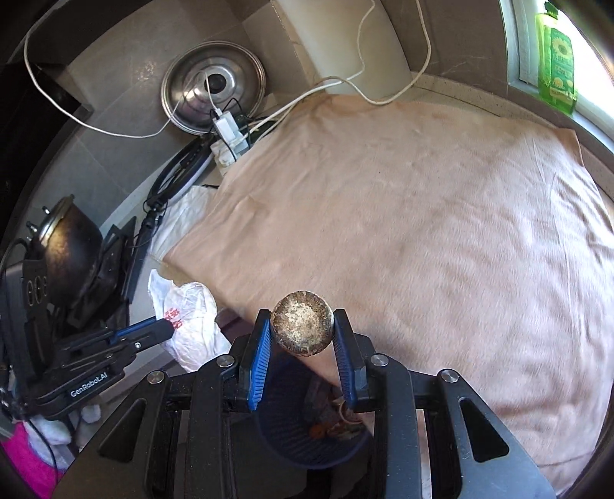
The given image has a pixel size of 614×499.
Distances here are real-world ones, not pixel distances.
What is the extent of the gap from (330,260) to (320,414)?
506 millimetres

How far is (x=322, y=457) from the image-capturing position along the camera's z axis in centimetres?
36.6

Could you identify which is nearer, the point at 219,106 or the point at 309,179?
the point at 309,179

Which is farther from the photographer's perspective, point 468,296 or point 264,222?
point 264,222

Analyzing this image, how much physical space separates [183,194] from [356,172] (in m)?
0.38

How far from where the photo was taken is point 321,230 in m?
0.27

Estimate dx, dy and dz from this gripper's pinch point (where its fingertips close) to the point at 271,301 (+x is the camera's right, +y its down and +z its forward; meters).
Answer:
(-0.034, 0.011, 0.107)

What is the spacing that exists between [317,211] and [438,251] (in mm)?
154

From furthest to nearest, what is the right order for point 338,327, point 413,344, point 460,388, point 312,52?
point 312,52, point 413,344, point 338,327, point 460,388

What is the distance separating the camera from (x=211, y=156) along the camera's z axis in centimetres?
46.9

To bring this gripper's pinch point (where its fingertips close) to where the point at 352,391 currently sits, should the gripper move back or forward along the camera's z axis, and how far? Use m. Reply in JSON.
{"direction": "back", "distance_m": 0.060}

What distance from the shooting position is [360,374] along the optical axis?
7.3 centimetres

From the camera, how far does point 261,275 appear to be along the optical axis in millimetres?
261

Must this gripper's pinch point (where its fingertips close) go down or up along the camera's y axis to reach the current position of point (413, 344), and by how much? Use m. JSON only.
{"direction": "down", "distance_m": 0.032}

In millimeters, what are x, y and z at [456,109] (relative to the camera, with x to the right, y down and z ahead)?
(292, -279, 316)

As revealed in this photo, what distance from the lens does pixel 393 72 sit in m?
0.43

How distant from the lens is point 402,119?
35.7 centimetres

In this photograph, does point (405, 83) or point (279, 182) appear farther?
point (405, 83)

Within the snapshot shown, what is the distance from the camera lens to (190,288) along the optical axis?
189 mm

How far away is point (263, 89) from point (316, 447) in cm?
97.3

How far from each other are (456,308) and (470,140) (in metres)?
0.29

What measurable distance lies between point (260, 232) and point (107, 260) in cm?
49.5

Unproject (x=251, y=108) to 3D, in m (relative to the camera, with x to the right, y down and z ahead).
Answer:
(-0.151, -0.425, 0.577)

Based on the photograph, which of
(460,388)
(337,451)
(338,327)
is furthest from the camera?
(337,451)

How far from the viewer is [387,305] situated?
18.7cm

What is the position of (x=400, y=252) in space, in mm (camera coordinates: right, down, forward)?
(93, -3, 215)

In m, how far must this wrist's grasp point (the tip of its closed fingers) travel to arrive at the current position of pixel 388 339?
0.09
